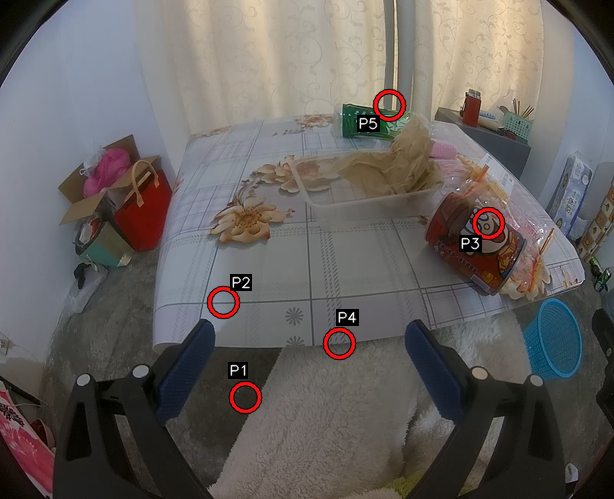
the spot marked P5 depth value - 97.3 centimetres
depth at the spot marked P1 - 56.1 centimetres
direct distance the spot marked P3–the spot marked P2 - 25.0 centimetres
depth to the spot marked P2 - 20.1 centimetres
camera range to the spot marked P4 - 17.6 centimetres
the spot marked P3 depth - 16.3 centimetres
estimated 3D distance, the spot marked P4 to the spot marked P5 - 122.8 centimetres
